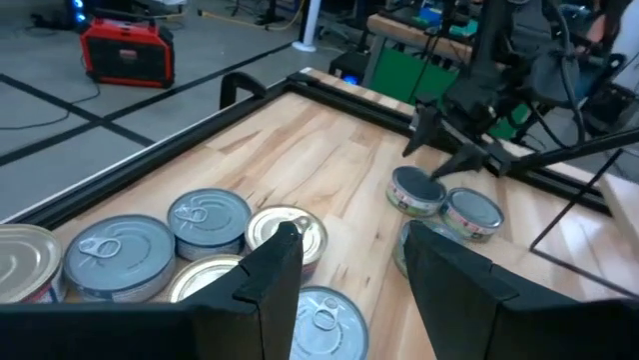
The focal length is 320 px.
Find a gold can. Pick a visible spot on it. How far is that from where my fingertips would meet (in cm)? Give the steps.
Where the fingertips would meet: at (352, 239), depth ≈ 11.0 cm
Gold can: at (205, 270), depth ≈ 28.4 cm
Ahead = object depth - fingertip depth = 28.4 - 11.0 = 17.4 cm
Right of the fingertips ≈ -11.4 cm
Down from the fingertips ≈ 5.8 cm
Distance = sqrt(ahead^2 + right^2 + down^2) = sqrt(17.4^2 + (-11.4)^2 + 5.8^2) = 21.6 cm
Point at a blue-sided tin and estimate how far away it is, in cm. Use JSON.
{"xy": [121, 253], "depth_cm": 28.9}
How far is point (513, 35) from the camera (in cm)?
45.5
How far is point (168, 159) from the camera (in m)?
0.45
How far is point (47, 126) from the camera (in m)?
1.75
